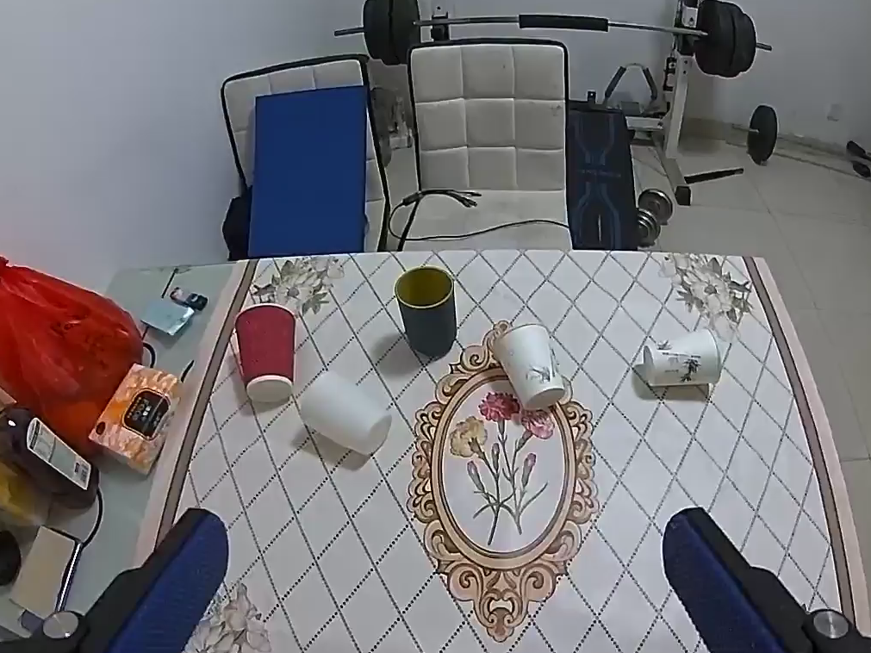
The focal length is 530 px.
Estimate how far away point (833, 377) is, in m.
1.467
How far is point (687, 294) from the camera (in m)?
0.754
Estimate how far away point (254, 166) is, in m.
1.278
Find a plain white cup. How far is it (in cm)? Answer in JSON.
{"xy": [345, 413], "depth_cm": 61.6}
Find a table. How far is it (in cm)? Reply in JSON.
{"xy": [799, 375], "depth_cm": 65.0}
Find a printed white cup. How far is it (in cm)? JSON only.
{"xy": [530, 363], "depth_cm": 63.8}
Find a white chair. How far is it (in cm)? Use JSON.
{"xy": [490, 139], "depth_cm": 135.8}
